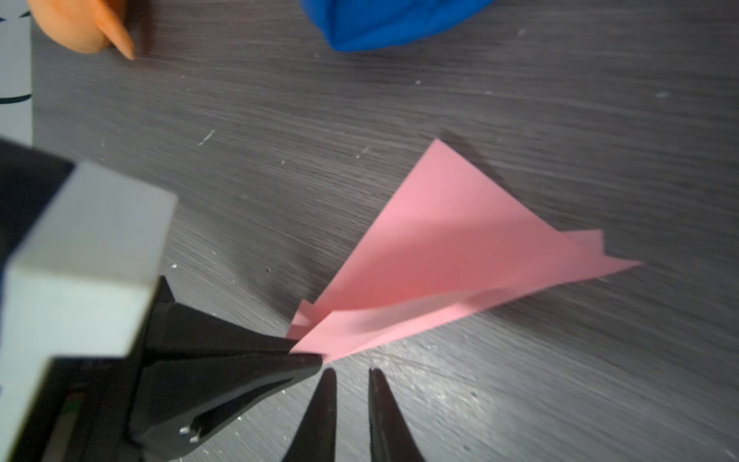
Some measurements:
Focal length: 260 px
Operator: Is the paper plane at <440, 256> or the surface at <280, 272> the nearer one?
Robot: the paper plane at <440, 256>
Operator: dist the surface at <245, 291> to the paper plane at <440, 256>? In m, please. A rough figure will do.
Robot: 0.15 meters
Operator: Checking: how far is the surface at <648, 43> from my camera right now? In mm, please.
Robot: 91 millimeters
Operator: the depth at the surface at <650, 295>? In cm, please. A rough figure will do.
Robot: 9 centimeters
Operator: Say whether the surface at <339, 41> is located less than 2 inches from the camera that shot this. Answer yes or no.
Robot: no
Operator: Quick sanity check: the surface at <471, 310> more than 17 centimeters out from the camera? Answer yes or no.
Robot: no
